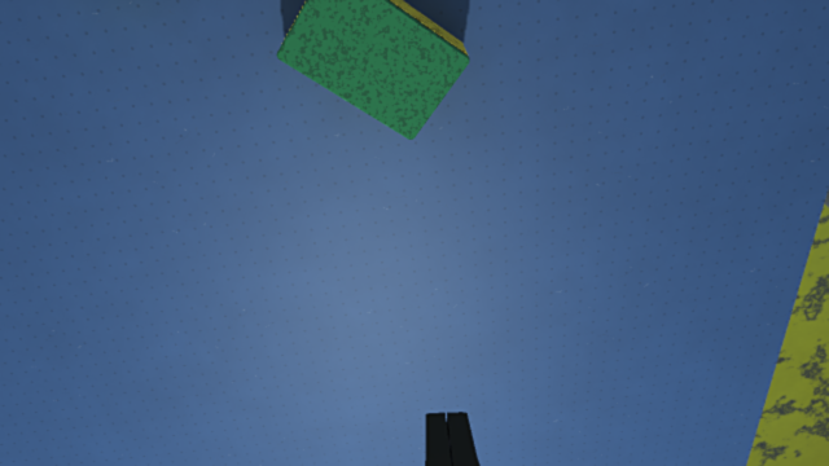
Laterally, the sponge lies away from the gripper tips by 0.023 metres to the left.
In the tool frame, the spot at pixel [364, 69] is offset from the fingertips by 0.030 metres to the left, 0.025 metres up and 0.255 metres forward.
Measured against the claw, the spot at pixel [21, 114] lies left.
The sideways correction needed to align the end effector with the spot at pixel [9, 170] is 0.285 metres to the left.
